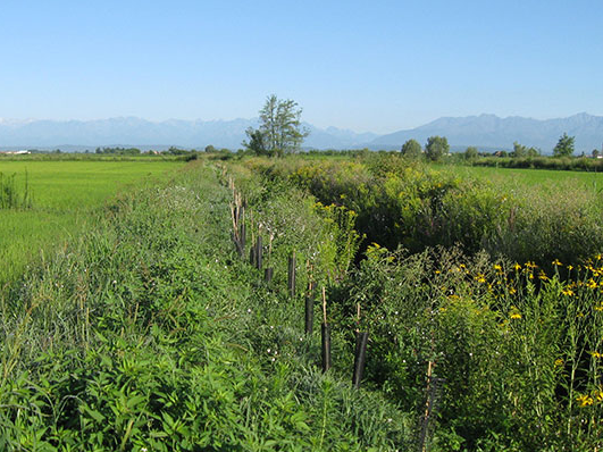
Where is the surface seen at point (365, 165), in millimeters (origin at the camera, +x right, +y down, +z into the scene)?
(2344, -2282, 19658)

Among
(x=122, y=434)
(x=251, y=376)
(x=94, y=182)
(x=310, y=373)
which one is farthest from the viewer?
(x=94, y=182)

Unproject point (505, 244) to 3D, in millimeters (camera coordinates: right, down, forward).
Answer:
(3296, 291, 8792)

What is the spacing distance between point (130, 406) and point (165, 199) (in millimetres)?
9722

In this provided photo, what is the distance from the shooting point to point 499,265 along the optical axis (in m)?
7.93

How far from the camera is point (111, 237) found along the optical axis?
292 inches

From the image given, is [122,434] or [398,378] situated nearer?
[122,434]

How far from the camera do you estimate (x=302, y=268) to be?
357 inches

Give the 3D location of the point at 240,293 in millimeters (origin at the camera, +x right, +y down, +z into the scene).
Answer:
(-810, 877, 6851)

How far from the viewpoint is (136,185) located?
18722 mm

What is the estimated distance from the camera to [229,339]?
16.4ft

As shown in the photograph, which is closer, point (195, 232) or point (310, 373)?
point (310, 373)

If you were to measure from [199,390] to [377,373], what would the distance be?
3376 millimetres

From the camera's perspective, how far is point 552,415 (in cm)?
483

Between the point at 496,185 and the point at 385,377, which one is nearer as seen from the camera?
the point at 385,377

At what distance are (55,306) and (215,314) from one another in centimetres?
151

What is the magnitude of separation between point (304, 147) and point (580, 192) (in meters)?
65.8

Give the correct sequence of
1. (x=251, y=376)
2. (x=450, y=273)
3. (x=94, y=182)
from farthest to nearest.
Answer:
1. (x=94, y=182)
2. (x=450, y=273)
3. (x=251, y=376)

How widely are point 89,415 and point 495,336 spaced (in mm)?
3623

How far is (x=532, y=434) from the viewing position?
460cm

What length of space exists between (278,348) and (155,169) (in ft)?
134

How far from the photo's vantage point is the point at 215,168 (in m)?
34.1

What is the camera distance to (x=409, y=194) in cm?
1260
